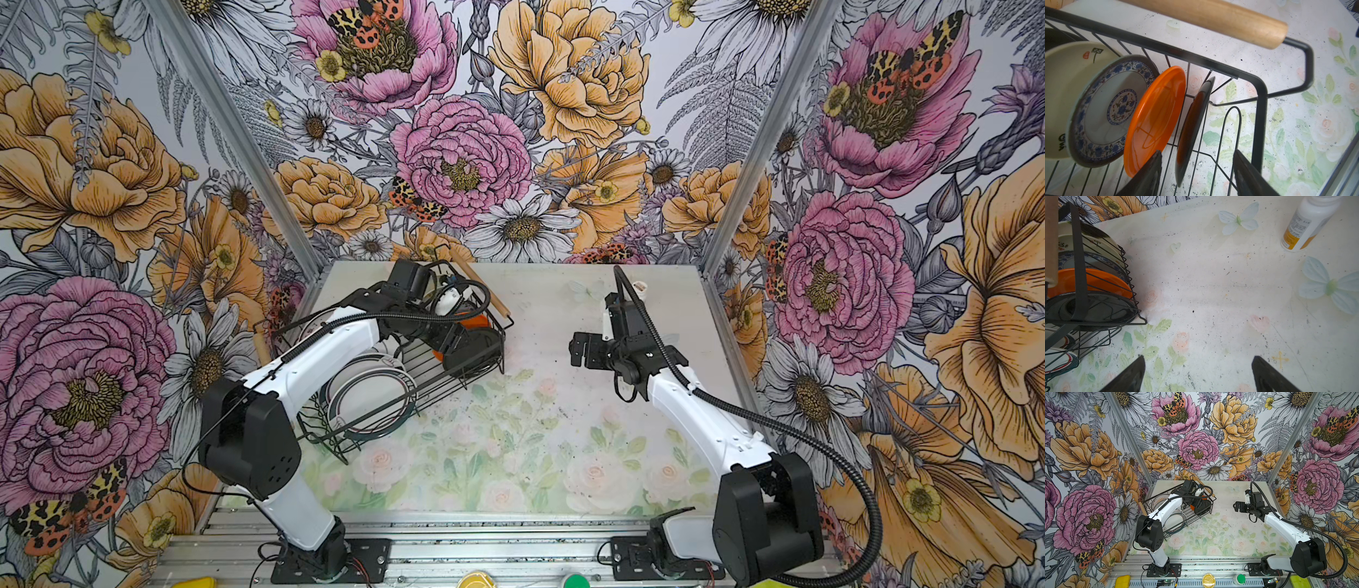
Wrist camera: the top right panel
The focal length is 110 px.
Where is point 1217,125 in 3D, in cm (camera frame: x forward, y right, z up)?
(25.9, 4.6, -6.8)

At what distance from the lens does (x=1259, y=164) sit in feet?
0.344

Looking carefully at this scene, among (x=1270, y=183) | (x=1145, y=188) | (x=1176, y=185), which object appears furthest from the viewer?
(x=1270, y=183)

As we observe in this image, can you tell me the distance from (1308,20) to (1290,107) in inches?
10.81

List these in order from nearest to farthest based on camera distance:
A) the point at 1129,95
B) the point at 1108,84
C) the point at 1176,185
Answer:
the point at 1108,84, the point at 1129,95, the point at 1176,185

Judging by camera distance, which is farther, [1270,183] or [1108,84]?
[1270,183]

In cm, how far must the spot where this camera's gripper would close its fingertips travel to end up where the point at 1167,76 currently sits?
9.0

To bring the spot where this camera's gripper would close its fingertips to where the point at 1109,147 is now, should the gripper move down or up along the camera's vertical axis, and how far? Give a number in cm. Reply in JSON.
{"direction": "down", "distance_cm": 1.9}

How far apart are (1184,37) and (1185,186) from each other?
321 mm

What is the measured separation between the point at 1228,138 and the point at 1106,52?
27.3 centimetres

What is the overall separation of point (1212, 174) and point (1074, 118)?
24.8 cm

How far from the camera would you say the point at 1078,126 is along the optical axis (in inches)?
4.24

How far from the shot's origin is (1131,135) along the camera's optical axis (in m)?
0.102

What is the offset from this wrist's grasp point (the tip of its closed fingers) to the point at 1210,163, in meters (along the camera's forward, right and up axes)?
(0.150, 0.028, -0.093)

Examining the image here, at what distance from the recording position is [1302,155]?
0.899 feet

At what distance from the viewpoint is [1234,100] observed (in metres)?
0.274

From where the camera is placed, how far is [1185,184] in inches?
9.15

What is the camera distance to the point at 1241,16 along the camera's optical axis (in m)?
0.076

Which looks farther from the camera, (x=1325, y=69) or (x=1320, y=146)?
(x=1325, y=69)

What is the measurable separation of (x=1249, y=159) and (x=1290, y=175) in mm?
108

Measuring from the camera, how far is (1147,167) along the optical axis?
0.067 metres

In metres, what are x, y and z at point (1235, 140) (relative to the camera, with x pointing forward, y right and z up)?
(0.259, 0.088, -0.102)

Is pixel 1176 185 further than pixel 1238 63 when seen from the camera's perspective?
No

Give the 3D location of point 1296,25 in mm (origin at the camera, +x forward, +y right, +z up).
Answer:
(334, 299, 196)

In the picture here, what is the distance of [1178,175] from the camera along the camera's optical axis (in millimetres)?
113

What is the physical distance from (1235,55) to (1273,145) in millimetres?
231

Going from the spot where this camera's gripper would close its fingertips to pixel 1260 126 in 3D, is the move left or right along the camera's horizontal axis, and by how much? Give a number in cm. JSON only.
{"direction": "right", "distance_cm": 6.5}
